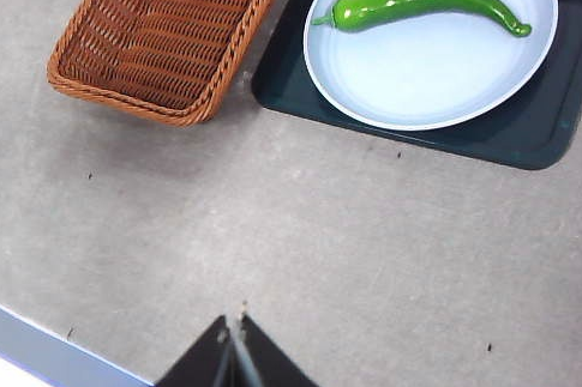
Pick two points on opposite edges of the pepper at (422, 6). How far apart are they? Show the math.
True span ≈ 14.3 cm
Edges: (333, 3), (509, 9)
Span in pixels = sqrt((509 - 333)^2 + (9 - 3)^2) = 176 px
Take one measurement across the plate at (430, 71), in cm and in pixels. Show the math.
True span ≈ 19.8 cm
Edges: (304, 34), (553, 34)
Span in pixels = 553 - 304 = 249 px
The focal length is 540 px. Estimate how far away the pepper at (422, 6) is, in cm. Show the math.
Depth = focal length * true span / span in pixels = 540 * 14.3 / 176 = 43.9 cm
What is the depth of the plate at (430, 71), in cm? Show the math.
Depth = focal length * true span / span in pixels = 540 * 19.8 / 249 = 42.9 cm
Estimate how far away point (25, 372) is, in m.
0.50
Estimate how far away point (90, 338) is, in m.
0.49
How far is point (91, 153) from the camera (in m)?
0.56
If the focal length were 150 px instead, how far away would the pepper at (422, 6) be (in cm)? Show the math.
Depth = focal length * true span / span in pixels = 150 * 14.3 / 176 = 12.2 cm
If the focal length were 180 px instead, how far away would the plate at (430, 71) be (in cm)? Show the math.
Depth = focal length * true span / span in pixels = 180 * 19.8 / 249 = 14.3 cm
